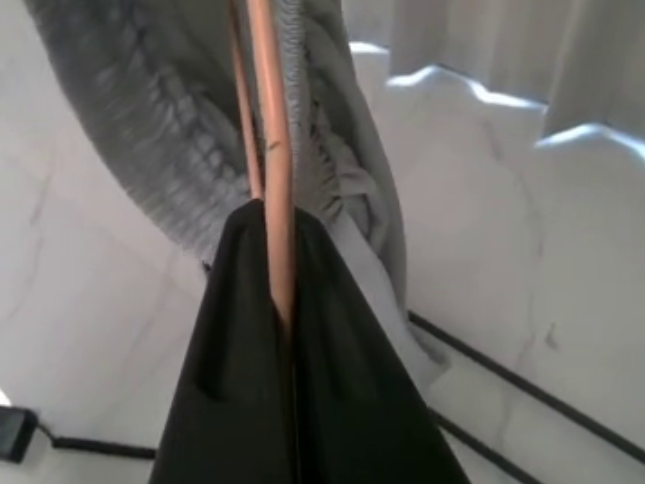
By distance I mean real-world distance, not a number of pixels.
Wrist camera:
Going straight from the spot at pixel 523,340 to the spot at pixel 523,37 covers 0.68 metres.
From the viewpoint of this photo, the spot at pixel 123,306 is 1.26 metres away.
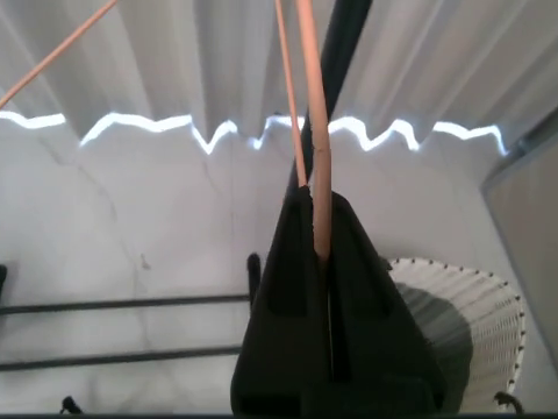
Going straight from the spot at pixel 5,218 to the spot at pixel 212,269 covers 0.64 metres.
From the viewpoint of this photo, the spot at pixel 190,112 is 1.31 metres away.
